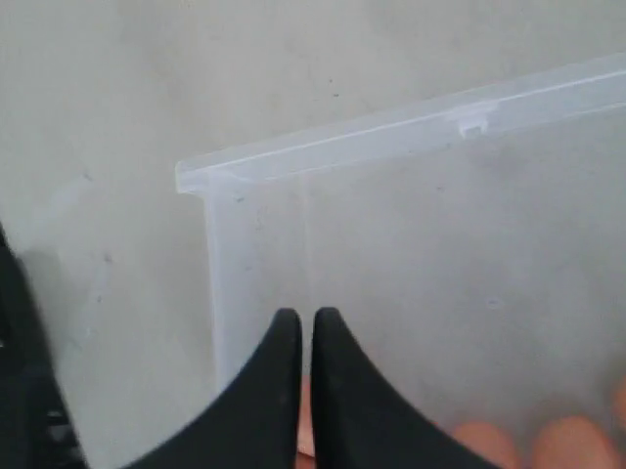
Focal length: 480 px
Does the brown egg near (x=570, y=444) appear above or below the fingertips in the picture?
below

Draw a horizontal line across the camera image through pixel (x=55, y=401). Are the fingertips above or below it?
above

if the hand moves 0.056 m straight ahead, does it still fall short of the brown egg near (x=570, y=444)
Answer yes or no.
yes

